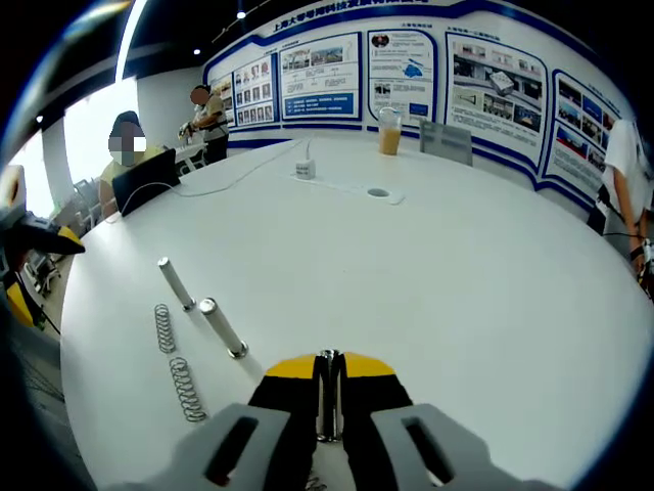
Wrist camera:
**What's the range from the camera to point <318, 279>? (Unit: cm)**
20.9 cm

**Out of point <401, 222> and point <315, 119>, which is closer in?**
Point <401, 222>

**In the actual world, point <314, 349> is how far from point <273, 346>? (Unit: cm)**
3.2 cm

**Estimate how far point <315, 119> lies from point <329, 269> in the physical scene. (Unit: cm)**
256.2 cm

